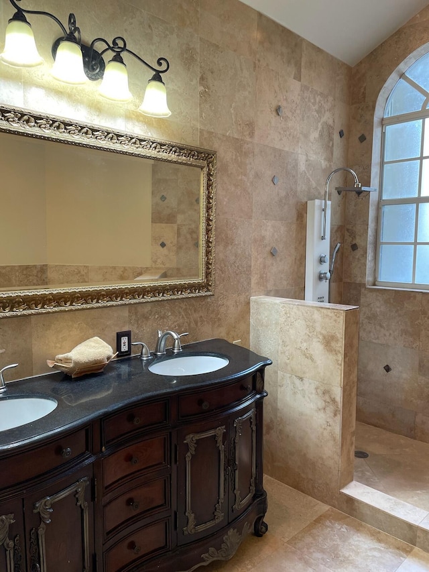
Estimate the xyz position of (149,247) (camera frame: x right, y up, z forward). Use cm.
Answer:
(-34, 20, 209)

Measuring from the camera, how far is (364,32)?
9.77 ft

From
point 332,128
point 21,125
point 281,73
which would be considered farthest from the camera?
point 332,128

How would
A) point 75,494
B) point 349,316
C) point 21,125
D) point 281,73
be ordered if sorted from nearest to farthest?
point 75,494 → point 21,125 → point 349,316 → point 281,73

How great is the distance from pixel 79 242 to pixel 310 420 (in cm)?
162

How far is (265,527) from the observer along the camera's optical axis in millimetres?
2053

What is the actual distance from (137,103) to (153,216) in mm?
549

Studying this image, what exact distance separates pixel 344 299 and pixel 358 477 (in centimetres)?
146

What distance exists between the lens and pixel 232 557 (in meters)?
1.90

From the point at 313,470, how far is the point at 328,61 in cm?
292

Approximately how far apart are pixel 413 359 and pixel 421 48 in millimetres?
2308

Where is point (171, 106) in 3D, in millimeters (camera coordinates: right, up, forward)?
(-225, 950, 2125)

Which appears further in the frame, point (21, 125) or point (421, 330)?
point (421, 330)

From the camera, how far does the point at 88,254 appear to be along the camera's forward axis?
185cm

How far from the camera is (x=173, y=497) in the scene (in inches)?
64.4

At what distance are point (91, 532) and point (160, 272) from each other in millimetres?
1198

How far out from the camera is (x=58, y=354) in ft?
5.88

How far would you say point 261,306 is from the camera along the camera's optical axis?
2.57m

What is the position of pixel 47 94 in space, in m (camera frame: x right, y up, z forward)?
(-0.69, 0.80, 1.67)

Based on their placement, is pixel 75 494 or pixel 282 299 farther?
pixel 282 299

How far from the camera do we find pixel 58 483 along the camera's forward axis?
1.26 m

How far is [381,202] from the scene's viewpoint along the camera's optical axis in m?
3.35

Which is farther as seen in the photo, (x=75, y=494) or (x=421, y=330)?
(x=421, y=330)
